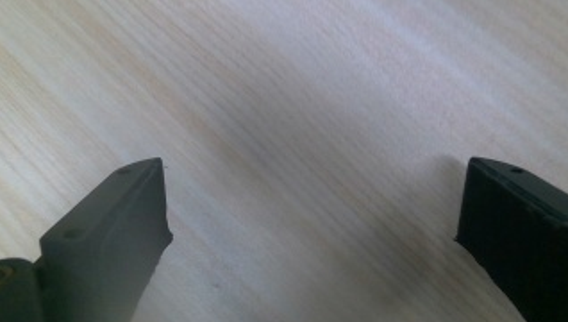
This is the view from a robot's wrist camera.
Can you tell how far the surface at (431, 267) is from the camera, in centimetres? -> ~11.4 centimetres.
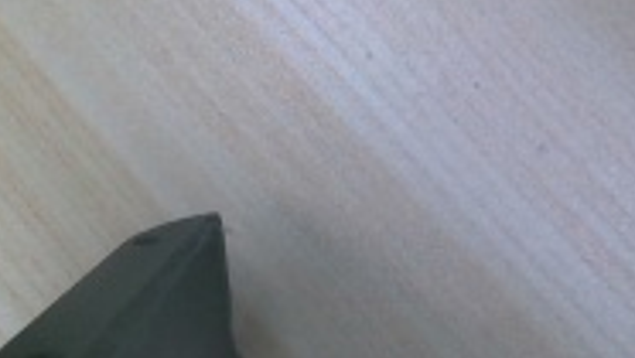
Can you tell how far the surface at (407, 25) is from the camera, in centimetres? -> ~11.2 centimetres.
